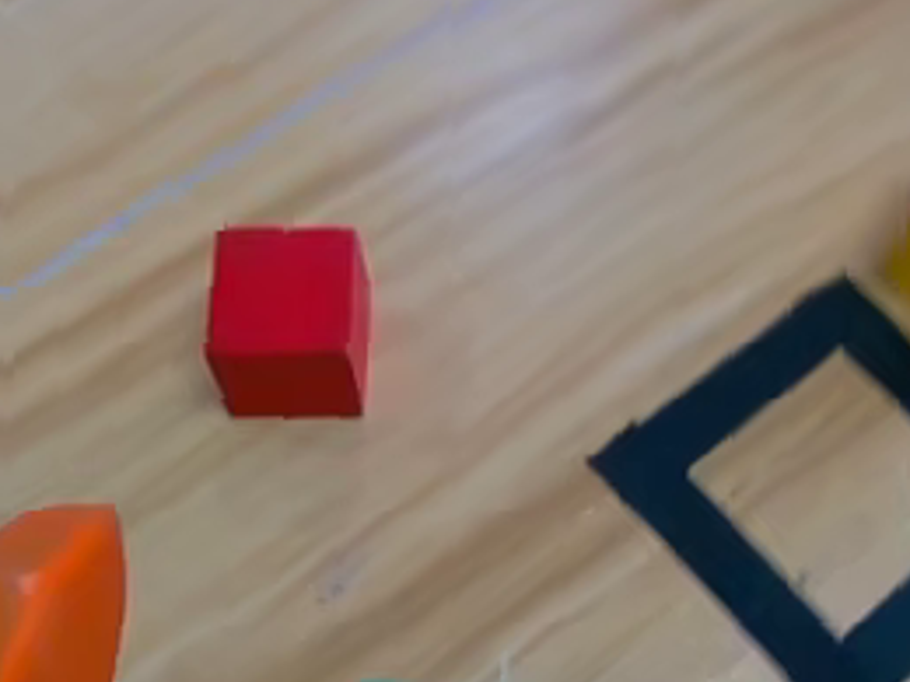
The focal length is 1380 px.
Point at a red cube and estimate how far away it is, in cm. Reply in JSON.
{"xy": [292, 299], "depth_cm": 37.5}
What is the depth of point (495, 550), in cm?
38.6
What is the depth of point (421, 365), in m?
0.411
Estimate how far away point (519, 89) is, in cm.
45.1
